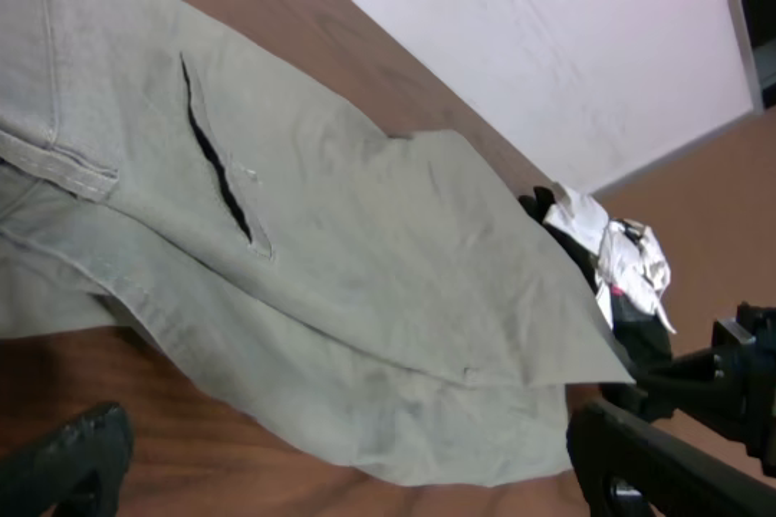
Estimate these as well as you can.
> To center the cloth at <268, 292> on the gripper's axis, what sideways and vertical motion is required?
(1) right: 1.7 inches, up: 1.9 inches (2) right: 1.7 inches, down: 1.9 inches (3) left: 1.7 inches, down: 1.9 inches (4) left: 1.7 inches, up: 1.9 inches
3
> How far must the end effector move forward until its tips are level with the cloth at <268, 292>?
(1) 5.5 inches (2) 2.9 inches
1
